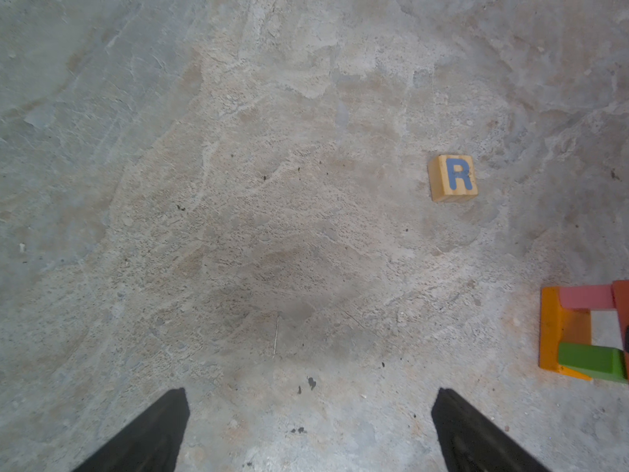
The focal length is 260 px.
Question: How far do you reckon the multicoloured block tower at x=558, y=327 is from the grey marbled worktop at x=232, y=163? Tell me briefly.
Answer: Just about 0.259 meters.

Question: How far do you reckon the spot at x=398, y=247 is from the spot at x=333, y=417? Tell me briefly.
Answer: Just about 0.116 meters.

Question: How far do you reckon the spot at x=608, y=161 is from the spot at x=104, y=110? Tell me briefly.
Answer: Just about 0.422 meters.

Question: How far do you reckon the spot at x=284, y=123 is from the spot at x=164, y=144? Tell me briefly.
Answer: Just about 0.085 meters.

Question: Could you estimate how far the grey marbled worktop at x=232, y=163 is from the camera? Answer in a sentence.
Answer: It's roughly 0.189 meters from the lens.

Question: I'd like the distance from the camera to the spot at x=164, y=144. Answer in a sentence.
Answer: That's 0.183 meters.

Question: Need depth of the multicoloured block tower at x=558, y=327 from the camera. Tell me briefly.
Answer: 0.190 meters from the camera.

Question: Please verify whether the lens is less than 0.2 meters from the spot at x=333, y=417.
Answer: Yes

